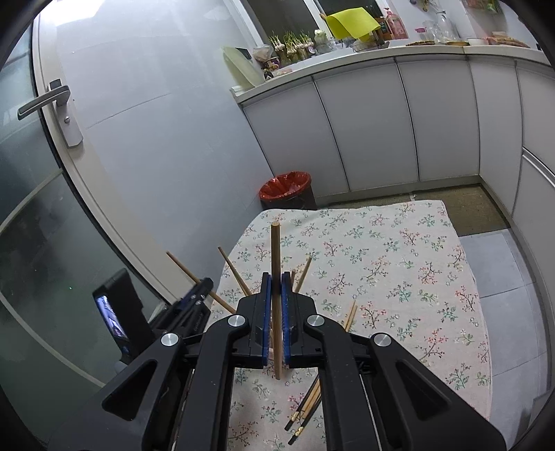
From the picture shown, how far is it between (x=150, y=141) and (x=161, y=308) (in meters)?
0.481

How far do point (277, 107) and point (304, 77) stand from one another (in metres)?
0.207

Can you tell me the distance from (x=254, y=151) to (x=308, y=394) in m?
1.033

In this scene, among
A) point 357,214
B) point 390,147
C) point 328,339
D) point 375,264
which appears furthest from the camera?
point 390,147

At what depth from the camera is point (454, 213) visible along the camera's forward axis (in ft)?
2.515

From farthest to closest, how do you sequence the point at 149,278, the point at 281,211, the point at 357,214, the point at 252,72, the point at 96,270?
the point at 252,72, the point at 281,211, the point at 357,214, the point at 149,278, the point at 96,270

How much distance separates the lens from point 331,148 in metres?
0.985

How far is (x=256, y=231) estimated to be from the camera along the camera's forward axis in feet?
2.177

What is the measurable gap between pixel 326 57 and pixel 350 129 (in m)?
0.707

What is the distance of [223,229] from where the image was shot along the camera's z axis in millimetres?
803

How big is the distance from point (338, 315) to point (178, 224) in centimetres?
52.6

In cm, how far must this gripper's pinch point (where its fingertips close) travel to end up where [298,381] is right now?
29.2

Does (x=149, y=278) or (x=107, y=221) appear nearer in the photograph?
(x=107, y=221)

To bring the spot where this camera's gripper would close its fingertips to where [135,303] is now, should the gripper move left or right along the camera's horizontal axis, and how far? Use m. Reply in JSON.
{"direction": "left", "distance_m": 0.126}

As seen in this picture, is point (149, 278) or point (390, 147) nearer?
point (149, 278)

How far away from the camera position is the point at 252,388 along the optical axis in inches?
12.35

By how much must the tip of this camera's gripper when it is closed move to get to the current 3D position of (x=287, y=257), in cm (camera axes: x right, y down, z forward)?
(2.5, 4.5, 43.2)

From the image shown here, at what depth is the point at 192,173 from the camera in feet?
2.263

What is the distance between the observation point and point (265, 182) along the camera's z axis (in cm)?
110.4

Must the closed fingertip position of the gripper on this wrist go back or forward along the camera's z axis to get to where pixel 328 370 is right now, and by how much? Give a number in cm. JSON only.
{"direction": "back", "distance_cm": 7.5}

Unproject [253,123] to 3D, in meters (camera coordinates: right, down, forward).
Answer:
(-0.125, -0.536, 1.015)

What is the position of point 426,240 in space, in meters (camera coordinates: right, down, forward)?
(0.343, 0.031, 0.405)

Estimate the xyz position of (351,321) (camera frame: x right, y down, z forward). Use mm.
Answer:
(137, 177, 354)

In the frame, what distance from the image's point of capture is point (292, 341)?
2.80 inches

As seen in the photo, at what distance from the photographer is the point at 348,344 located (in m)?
0.064

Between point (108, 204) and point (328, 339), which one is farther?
point (108, 204)

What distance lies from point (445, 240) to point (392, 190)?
0.715m
